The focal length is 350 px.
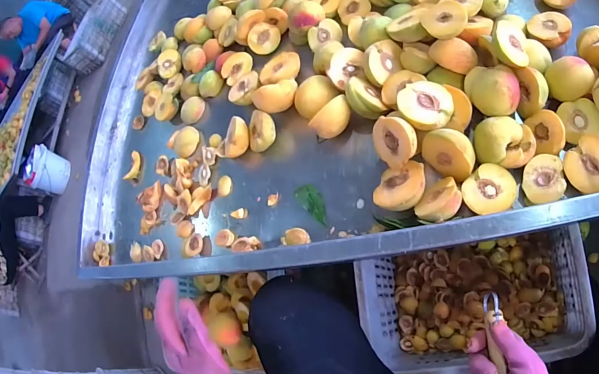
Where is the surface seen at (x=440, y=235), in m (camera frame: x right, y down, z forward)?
(0.147, 0.052, 0.349)

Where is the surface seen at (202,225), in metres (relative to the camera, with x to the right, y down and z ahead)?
(-0.174, 0.066, 0.607)

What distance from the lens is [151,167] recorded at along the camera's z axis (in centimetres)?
75.7

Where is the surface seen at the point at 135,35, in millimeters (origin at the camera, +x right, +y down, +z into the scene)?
(-583, -478, 1015)

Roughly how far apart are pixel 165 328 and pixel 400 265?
1.613 ft

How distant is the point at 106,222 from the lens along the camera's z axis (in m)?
0.80

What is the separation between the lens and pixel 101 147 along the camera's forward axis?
871 millimetres

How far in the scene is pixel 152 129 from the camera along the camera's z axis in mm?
786

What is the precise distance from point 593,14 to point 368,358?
67.7 centimetres

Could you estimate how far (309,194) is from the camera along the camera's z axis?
0.49 metres

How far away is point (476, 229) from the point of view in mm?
332

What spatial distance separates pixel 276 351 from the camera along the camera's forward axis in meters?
0.46

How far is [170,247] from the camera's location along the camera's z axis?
2.101ft

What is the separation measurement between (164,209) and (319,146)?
360 millimetres

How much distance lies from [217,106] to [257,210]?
0.26 meters

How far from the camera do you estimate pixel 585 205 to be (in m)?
0.28

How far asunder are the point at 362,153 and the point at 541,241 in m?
0.40
